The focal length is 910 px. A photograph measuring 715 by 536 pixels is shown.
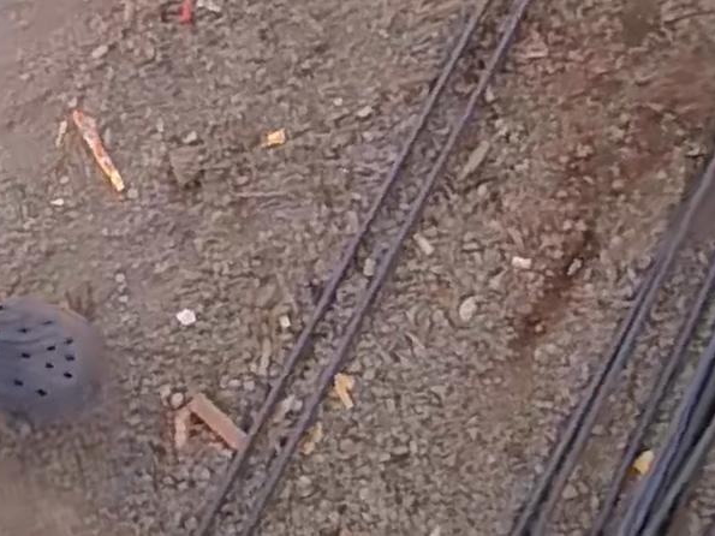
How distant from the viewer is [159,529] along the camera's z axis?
2.972 ft

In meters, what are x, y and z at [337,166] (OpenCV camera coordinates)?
(-0.023, -0.112, 1.002)

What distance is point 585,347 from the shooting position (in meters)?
0.931

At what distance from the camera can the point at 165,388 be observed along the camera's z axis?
3.088ft

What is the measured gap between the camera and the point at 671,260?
0.952 metres

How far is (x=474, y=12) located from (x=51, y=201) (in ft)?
1.733

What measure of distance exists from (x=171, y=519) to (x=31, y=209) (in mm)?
374

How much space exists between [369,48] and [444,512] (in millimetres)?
524

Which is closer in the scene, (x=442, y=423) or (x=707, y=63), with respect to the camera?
(x=442, y=423)

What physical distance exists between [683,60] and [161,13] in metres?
0.605

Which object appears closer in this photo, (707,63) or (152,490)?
(152,490)

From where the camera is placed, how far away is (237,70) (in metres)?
1.045

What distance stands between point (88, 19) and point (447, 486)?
673 millimetres

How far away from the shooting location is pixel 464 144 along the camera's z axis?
1.005 metres

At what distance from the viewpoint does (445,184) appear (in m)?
0.992

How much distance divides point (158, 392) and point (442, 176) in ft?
1.257

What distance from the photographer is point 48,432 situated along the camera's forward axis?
930mm

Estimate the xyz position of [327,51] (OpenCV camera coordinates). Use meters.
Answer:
(-0.035, -0.252, 1.050)

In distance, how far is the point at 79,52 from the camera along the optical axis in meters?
1.054

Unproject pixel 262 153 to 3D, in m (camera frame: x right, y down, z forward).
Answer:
(-0.106, -0.129, 1.014)

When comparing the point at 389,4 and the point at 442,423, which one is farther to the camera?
the point at 389,4
